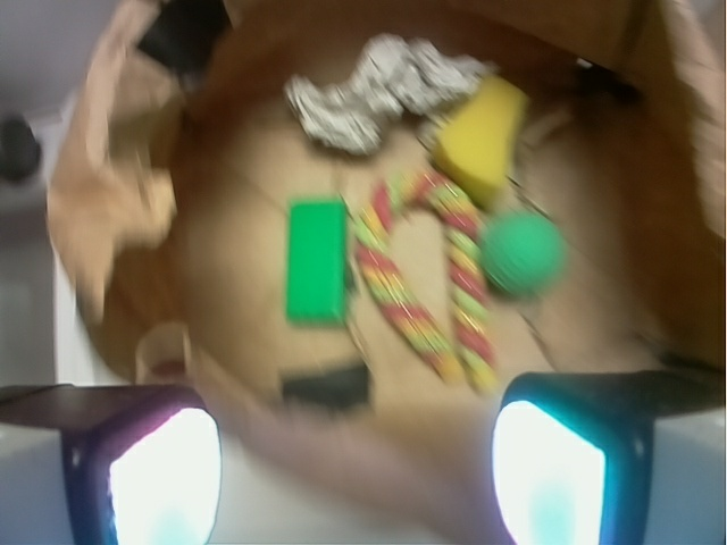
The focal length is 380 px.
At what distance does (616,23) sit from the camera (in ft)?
0.46

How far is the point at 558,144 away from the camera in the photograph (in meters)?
0.21

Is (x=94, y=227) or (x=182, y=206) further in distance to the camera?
(x=182, y=206)

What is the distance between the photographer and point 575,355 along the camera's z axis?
0.647ft

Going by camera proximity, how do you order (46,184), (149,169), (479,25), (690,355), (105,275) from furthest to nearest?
(46,184) > (479,25) > (690,355) > (149,169) > (105,275)

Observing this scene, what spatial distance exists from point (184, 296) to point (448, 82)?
17.8 centimetres

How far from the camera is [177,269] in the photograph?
8.05 inches

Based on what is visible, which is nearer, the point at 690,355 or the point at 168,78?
the point at 168,78

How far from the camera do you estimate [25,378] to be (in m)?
0.21

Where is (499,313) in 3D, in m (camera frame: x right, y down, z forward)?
(0.084, 0.020, 0.204)

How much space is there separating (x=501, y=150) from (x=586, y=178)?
66mm

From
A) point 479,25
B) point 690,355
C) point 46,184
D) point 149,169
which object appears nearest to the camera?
point 149,169

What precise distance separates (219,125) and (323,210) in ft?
0.28

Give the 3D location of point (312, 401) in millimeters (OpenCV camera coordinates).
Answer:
(-17, 64, 195)

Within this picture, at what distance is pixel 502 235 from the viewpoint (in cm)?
17.9

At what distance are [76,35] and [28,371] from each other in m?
0.23

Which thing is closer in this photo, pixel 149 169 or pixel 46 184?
pixel 149 169

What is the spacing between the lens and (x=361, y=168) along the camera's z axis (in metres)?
0.21

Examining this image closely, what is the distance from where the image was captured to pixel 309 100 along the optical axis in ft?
0.63

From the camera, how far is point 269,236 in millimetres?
210

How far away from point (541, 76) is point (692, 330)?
16.1 centimetres

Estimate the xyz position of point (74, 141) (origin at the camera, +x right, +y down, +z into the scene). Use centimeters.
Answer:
(-8.9, -4.5, 11.6)

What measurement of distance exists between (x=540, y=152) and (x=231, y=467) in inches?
9.66
